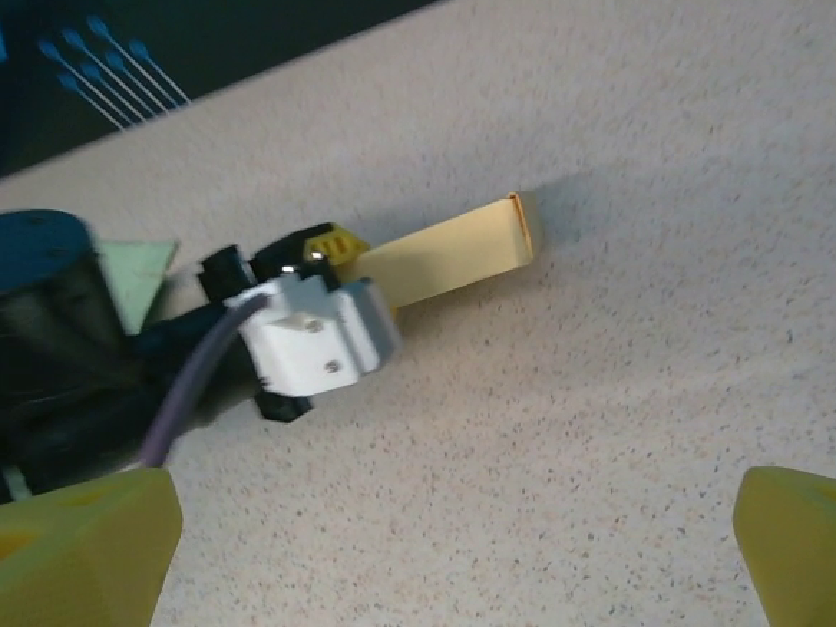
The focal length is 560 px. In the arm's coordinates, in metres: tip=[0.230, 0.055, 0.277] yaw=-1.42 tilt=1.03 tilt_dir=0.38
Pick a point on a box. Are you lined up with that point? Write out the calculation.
Box: pixel (452, 247)
Going straight down, the gripper lands at: (623, 576)
Gap right in the image: about -0.062 m
Gap up in the image: about 0.171 m
Image right, in the arm's axes = (cos(yaw), sin(yaw)) = (cos(-1.42), sin(-1.42)) = (0.150, -0.989)
Image up, in the arm's axes = (-sin(yaw), cos(yaw)) = (0.989, 0.150)
Move = gap right * image right + gap up * image up = -0.062 * (0.150, -0.989) + 0.171 * (0.989, 0.150) = (0.160, 0.087) m
Goal = tip + move = (0.230, 0.055) + (0.160, 0.087) = (0.390, 0.142) m
Length of the move = sqrt(0.160^2 + 0.087^2) = 0.182 m
Lined up (within 0.02 m)? 0.182 >= 0.02, so no
